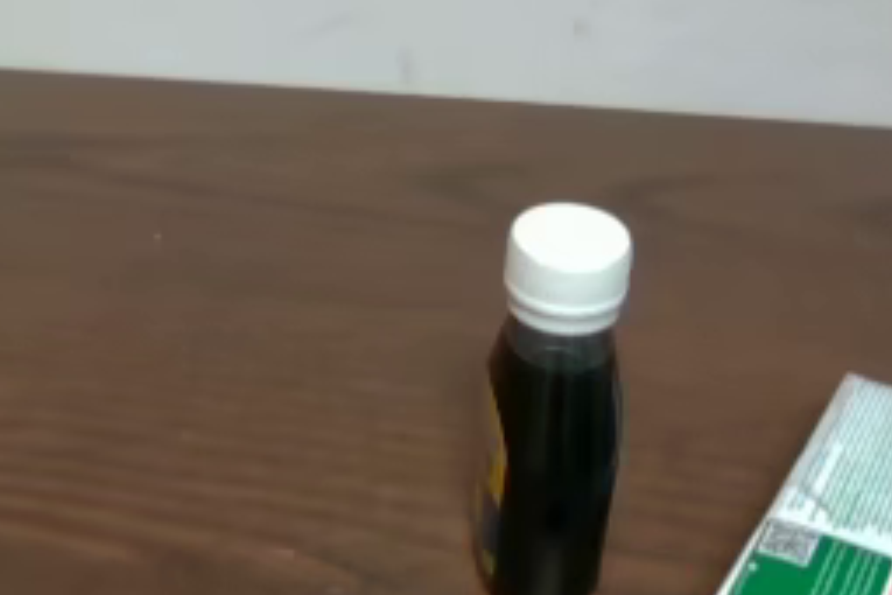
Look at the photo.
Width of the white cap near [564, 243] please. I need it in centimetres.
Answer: Close to 2.8cm.
